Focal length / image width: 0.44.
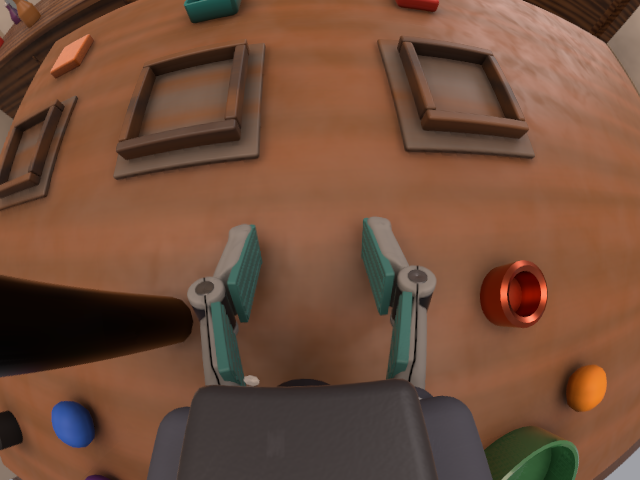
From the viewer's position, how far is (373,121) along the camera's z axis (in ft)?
0.57

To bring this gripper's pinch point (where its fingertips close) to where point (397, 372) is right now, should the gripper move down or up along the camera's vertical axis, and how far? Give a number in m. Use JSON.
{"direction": "down", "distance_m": 0.032}

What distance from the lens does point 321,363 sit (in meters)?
0.14

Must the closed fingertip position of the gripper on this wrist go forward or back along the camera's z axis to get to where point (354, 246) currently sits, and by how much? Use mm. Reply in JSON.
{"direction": "forward", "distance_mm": 19}

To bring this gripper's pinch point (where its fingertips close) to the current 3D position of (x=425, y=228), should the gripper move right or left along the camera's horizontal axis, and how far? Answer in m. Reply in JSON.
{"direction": "right", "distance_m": 0.066}

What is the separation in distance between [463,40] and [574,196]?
0.17m

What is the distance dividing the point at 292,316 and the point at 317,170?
8.5 cm

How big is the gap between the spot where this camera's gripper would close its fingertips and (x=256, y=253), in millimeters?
28

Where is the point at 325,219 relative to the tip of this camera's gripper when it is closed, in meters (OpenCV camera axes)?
(0.008, -0.019, 0.022)

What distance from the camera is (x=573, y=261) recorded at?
0.15 m

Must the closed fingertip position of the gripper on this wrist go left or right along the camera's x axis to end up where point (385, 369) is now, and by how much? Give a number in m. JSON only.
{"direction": "right", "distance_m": 0.040}

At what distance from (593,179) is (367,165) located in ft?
0.72

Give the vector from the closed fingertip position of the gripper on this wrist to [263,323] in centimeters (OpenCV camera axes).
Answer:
(-2.6, 3.8, 1.0)

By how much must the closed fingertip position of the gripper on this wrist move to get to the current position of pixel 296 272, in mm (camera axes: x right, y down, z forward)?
(-8, 10, 16)

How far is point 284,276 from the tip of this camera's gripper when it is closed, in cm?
2.4

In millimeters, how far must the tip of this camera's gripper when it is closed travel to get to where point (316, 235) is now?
22

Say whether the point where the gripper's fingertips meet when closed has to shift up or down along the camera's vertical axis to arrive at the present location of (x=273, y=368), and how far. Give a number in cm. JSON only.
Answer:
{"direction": "down", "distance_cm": 6.2}

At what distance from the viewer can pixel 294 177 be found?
0.16 metres

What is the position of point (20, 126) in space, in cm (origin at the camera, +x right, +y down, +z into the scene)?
(-32.7, -12.4, 16.6)

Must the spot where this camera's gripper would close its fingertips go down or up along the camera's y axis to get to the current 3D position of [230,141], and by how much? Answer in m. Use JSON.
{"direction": "up", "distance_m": 0.068}
